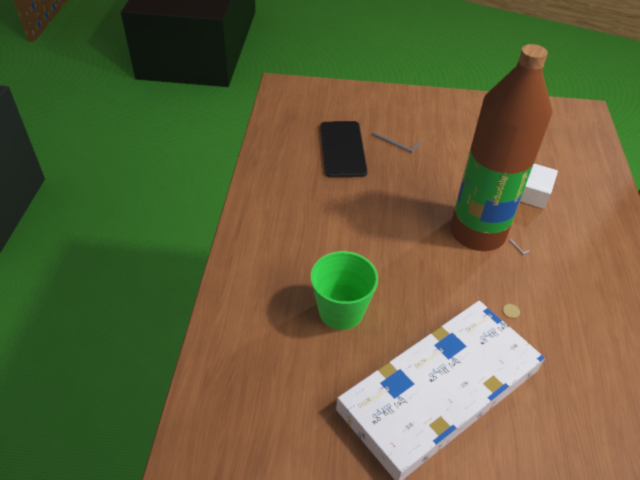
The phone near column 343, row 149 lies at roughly 108 cm from the camera.
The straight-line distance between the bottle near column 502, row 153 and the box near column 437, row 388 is 31 cm.
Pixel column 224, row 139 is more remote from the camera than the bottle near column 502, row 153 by 177 cm.
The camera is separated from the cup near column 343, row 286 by 87 cm.
